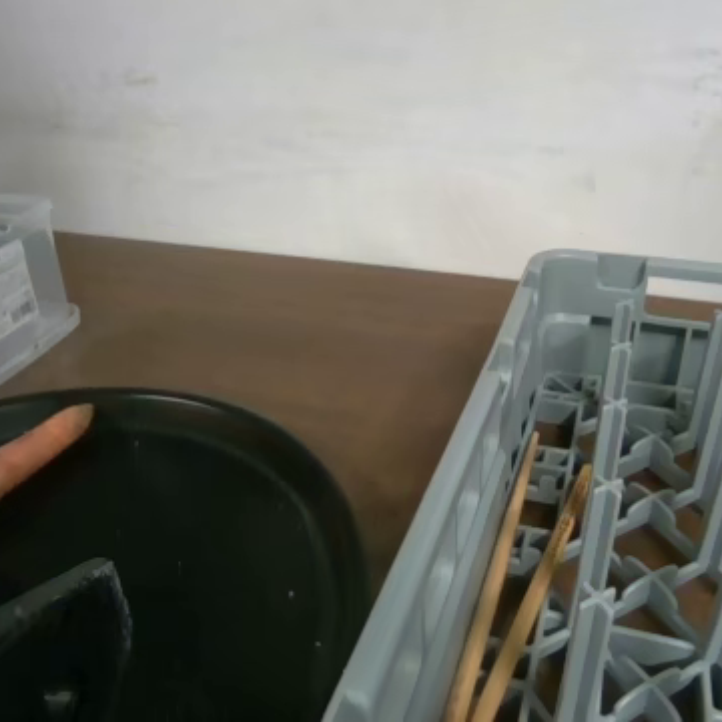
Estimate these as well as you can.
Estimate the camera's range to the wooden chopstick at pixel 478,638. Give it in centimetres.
25.7

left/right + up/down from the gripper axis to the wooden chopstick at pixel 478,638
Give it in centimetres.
1.9 right; 13.6 down

